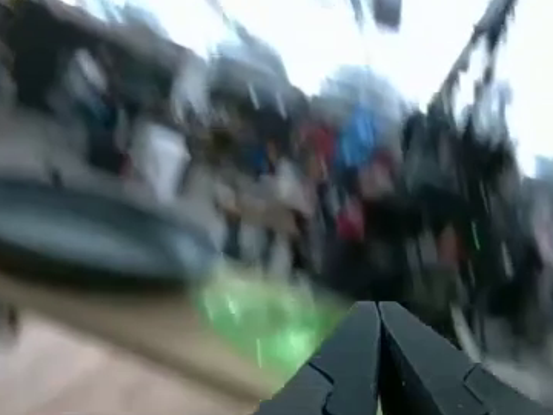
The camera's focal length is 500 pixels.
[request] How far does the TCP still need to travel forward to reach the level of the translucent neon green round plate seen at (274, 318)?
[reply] Estimated 22.3 centimetres.
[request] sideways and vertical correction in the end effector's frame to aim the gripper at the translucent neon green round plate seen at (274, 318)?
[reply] Move the gripper 5.7 centimetres left and 12.3 centimetres down.
